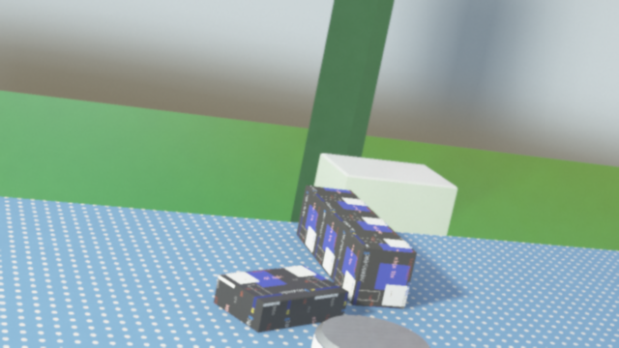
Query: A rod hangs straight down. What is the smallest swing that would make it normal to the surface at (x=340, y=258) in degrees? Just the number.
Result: 90
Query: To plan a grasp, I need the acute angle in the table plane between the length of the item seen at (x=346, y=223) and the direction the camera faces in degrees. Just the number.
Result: 19
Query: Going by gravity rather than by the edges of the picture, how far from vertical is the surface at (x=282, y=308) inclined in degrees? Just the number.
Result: 0
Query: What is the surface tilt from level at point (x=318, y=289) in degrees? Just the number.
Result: 1
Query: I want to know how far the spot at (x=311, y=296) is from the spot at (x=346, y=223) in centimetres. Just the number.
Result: 13
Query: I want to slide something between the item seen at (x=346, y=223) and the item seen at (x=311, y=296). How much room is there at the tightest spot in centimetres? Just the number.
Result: 3
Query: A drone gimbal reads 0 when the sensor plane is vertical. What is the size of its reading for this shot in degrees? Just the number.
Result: 14
